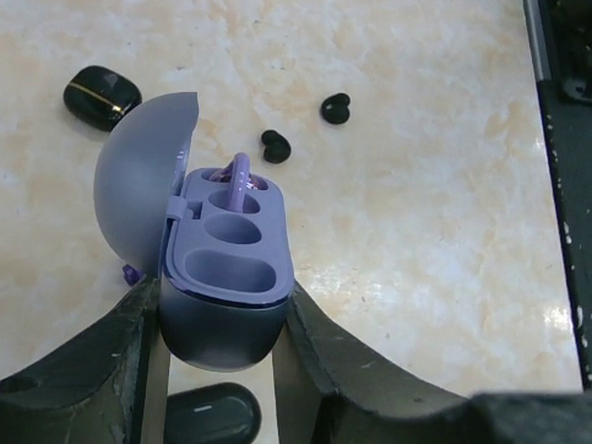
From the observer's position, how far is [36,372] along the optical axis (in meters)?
0.075

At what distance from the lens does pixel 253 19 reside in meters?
0.452

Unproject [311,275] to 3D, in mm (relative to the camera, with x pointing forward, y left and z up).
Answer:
(370, -10, -37)

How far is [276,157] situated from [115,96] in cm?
12.4

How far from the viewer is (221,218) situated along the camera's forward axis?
12.0cm

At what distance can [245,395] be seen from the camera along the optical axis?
1.009ft

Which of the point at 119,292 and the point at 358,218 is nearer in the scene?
the point at 119,292

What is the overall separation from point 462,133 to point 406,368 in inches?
7.87

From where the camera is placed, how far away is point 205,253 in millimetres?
106

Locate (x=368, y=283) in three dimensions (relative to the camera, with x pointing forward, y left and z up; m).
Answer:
(0.377, -0.048, -0.043)

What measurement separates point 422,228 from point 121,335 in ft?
1.099

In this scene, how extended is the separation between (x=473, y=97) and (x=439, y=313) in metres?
0.195

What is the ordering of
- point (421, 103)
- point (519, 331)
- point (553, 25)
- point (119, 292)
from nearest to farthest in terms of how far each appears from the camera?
1. point (119, 292)
2. point (519, 331)
3. point (421, 103)
4. point (553, 25)

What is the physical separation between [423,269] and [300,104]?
6.17 inches

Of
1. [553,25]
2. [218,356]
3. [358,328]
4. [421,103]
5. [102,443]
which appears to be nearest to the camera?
[102,443]

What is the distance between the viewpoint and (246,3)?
0.457 m

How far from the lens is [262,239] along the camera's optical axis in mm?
116

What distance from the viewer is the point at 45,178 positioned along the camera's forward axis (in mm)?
352

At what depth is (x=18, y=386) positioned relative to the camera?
6.6 cm

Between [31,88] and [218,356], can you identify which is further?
[31,88]

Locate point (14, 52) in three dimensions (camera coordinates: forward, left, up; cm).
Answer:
(38.7, 22.1, 13.4)

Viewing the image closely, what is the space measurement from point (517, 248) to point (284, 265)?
0.346m

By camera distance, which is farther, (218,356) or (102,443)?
(218,356)
